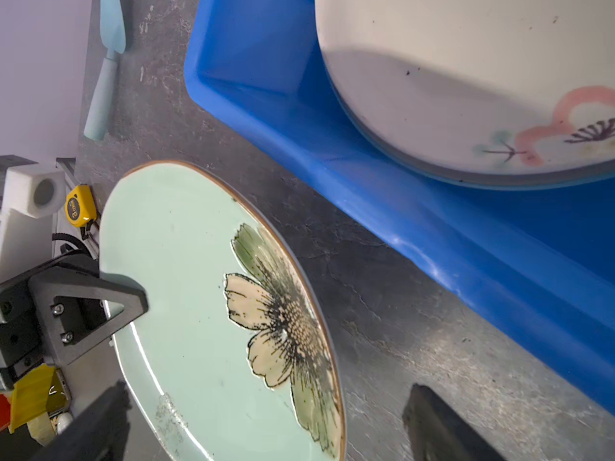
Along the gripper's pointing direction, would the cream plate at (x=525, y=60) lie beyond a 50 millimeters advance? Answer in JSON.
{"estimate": true}
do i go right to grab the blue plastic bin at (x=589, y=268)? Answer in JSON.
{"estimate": true}
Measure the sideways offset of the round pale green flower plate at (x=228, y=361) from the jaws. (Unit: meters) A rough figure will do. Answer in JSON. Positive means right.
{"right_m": -0.02}
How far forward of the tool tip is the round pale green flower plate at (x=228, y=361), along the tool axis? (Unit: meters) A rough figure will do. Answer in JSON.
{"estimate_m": 0.09}
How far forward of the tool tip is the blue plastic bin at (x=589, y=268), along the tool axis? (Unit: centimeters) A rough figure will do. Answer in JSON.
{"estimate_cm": 7}
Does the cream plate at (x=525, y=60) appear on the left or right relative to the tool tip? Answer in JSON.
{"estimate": "right"}
